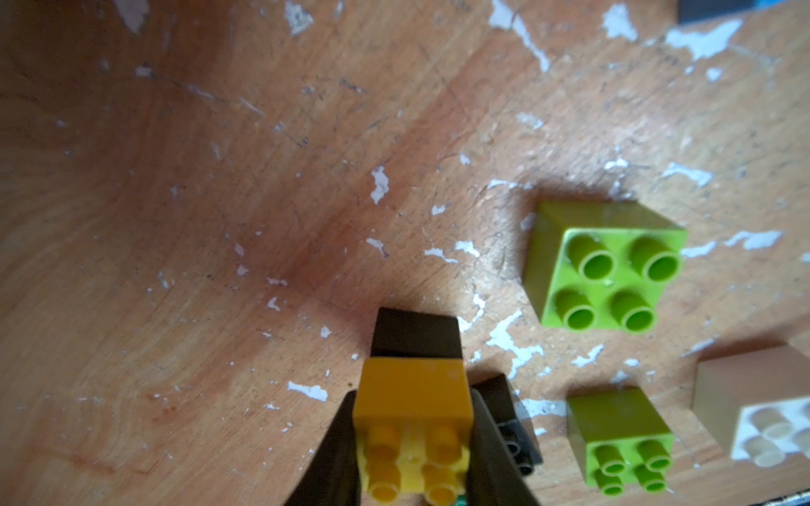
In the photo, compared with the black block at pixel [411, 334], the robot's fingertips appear lower.
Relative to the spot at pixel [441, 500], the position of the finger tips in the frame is higher.
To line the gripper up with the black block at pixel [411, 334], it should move 0.1 centimeters to the right and 1.8 centimeters up.
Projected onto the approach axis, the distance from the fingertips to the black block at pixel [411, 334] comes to 1.3 centimeters.
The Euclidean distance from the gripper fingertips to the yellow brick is 2.5 centimeters.
